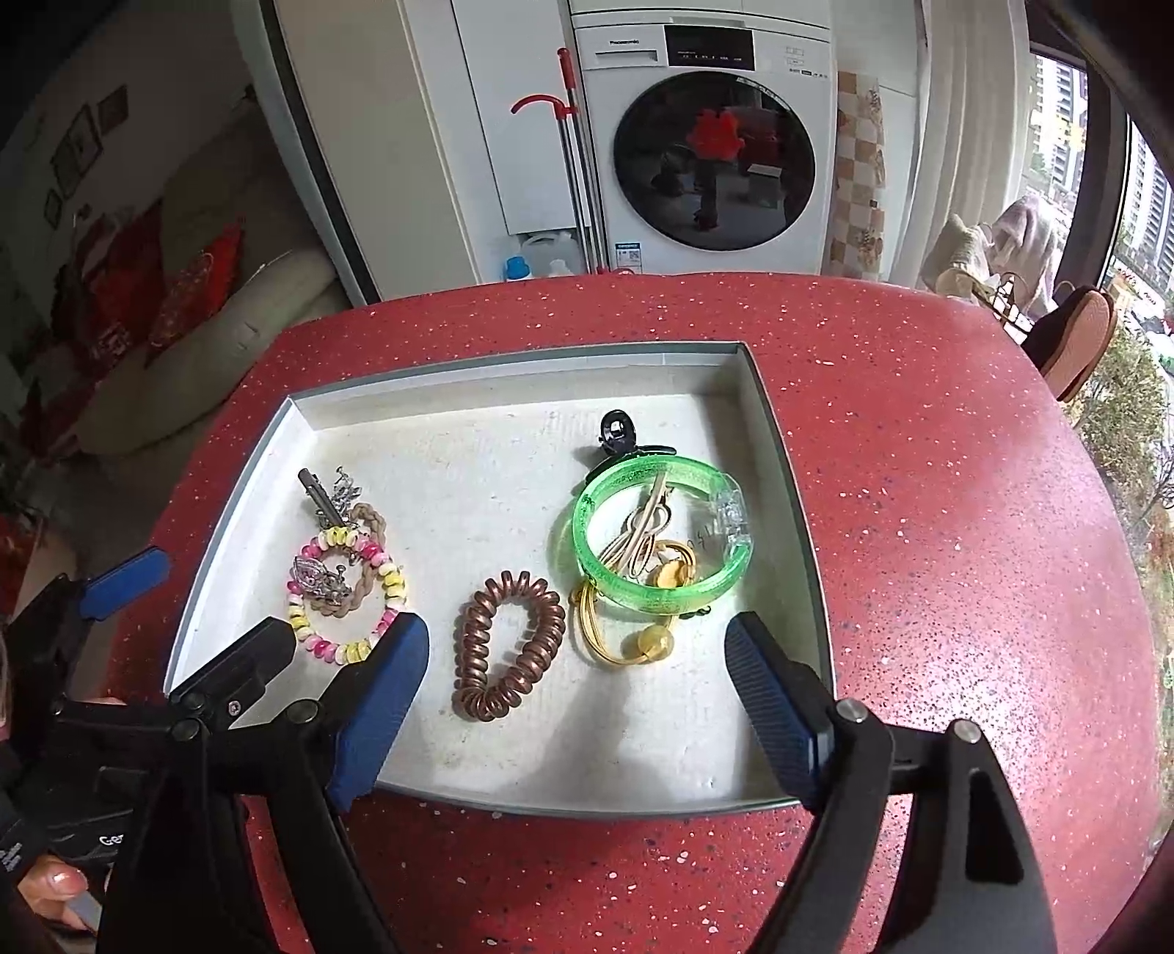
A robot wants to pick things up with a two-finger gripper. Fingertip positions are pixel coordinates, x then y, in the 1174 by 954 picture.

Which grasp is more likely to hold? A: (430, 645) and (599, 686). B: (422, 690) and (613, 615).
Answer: A

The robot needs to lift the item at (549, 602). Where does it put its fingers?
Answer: [[448, 635], [588, 667]]

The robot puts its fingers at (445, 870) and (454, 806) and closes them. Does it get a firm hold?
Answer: No

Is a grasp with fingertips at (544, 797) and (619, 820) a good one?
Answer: No

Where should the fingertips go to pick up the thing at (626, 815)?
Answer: [[580, 842], [583, 776]]

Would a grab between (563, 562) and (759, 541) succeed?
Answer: Yes

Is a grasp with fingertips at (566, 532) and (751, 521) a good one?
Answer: Yes

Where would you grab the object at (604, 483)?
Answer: [[563, 547], [753, 520]]

